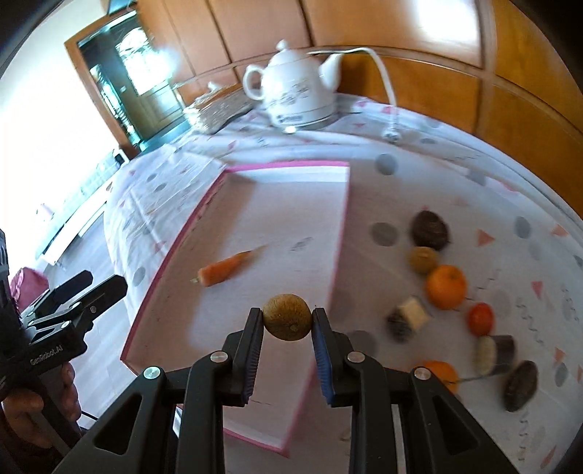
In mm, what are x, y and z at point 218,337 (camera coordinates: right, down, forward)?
(-64, 78, 196)

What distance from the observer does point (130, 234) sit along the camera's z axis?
34.9cm

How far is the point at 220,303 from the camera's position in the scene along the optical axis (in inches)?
8.56

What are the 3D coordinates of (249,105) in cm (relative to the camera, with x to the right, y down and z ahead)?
(-11.2, -44.9, 56.3)

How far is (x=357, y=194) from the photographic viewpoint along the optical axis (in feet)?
0.856

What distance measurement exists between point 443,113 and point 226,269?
0.453 metres

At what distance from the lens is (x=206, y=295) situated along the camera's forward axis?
0.745ft

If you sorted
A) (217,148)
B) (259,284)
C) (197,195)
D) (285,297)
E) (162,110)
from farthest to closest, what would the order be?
(162,110) → (217,148) → (197,195) → (259,284) → (285,297)

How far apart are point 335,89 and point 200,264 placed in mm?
400

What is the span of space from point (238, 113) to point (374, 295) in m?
0.620

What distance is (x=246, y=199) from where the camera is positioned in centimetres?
30.1

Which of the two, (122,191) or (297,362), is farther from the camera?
(122,191)

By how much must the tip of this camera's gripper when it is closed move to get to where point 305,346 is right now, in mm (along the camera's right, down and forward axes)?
(15, 39, 45)

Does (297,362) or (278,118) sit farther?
(278,118)

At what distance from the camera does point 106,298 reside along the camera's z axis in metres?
0.120

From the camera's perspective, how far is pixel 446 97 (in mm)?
248

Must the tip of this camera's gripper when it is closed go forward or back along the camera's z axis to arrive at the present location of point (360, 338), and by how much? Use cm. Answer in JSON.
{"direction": "forward", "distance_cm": 4.1}

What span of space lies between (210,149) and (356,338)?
492 mm

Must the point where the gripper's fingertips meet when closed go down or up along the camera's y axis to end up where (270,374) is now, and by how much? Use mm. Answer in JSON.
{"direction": "down", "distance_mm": 62}

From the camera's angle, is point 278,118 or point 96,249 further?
point 96,249

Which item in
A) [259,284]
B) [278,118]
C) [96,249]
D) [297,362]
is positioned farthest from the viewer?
[96,249]

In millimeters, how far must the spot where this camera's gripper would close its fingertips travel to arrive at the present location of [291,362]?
65

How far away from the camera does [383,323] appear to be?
0.567 ft

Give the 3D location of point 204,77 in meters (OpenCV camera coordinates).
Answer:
(-0.370, -0.802, 0.734)

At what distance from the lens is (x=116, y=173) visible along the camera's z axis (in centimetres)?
51.9

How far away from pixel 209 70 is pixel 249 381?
106.2 cm

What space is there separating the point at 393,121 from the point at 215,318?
370 millimetres
